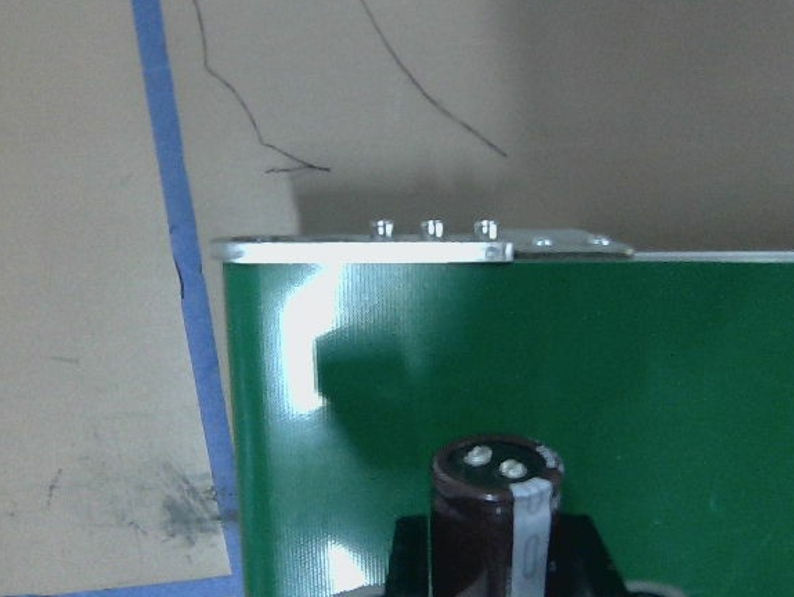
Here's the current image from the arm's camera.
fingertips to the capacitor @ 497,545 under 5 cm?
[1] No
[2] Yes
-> 2
